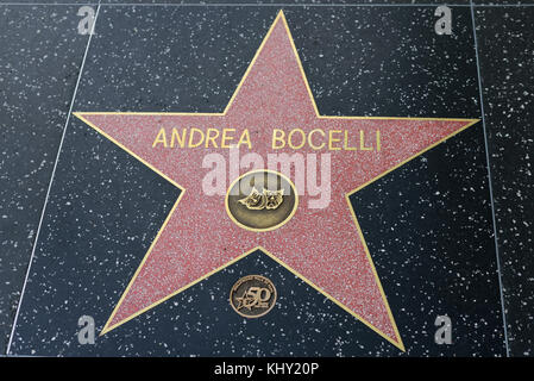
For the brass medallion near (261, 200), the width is 0.15 metres.
